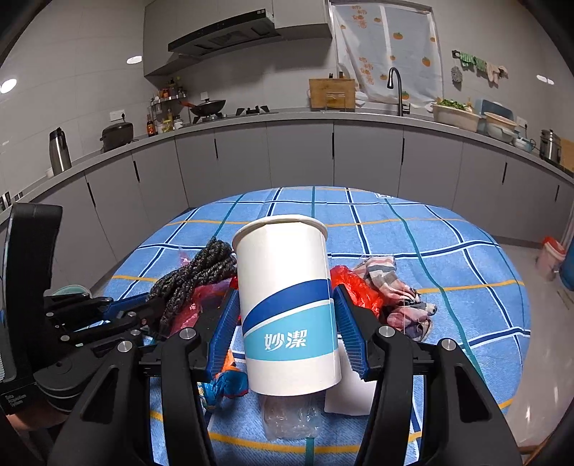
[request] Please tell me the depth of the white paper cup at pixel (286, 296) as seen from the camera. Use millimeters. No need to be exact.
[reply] 95
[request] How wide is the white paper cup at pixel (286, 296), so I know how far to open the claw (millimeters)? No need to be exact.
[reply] 45
